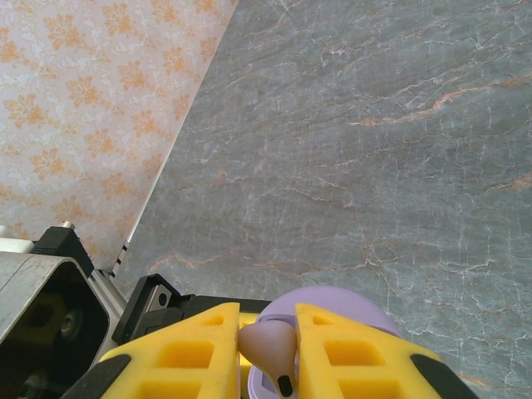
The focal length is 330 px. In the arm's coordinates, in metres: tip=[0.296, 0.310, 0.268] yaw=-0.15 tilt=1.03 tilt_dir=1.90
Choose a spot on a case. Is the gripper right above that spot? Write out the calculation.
Case: at (349, 303)
Where the gripper would land: (449, 328)
Error right in the picture ≈ 0.014 m, ignoring height (the point only appears left of the landing spot because of the viewpoint)
Error up in the picture ≈ 0.005 m
Picture right, in the arm's axes = (cos(yaw), sin(yaw)) = (cos(-0.15), sin(-0.15)) = (0.989, -0.149)
Picture up, in the arm's axes = (-sin(yaw), cos(yaw)) = (0.149, 0.989)
Move = error right × picture right + error up × picture up = 0.014 × (0.989, -0.149) + 0.005 × (0.149, 0.989) = (0.015, 0.003) m
New position = tip + move = (0.296, 0.310) + (0.015, 0.003) = (0.311, 0.313) m
Distance to move = √(0.015² + 0.003²) = 0.015 m
Lined up (within 0.02 m)? 0.015 < 0.02, so yes
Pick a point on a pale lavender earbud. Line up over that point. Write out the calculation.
Pale lavender earbud: at (270, 348)
Where the gripper would land: (449, 328)
Error right in the picture ≈ 0.008 m, ignoring height (the point only appears left of the landing spot because of the viewpoint)
Error up in the picture ≈ -0.007 m
Picture right, in the arm's axes = (cos(yaw), sin(yaw)) = (cos(-0.15), sin(-0.15)) = (0.989, -0.149)
Picture up, in the arm's axes = (-sin(yaw), cos(yaw)) = (0.149, 0.989)
Move = error right × picture right + error up × picture up = 0.008 × (0.989, -0.149) + (-0.007) × (0.149, 0.989) = (0.007, -0.008) m
New position = tip + move = (0.296, 0.310) + (0.007, -0.008) = (0.303, 0.302) m
Distance to move = √(0.007² + (-0.008)²) = 0.011 m
Already lined up (within 0.02 m)? 0.011 < 0.02, so yes
